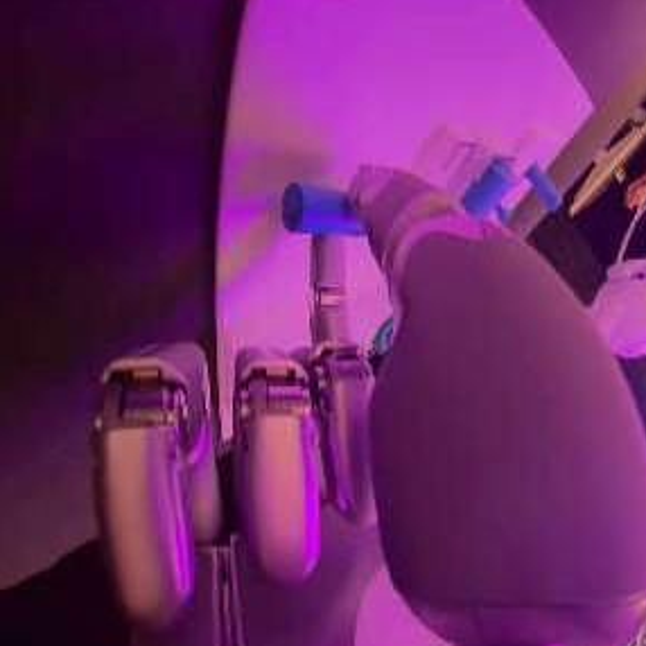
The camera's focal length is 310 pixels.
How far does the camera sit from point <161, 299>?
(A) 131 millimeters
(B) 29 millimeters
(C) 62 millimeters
A
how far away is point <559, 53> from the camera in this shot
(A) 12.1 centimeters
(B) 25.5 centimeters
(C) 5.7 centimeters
A
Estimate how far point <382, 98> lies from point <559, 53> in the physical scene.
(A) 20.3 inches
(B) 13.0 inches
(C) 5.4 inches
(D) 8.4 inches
C
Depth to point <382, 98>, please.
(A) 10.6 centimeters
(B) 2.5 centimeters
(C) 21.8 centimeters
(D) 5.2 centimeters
A
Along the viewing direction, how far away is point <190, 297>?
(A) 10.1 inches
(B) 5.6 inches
B
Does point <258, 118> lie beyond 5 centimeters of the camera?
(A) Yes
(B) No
A
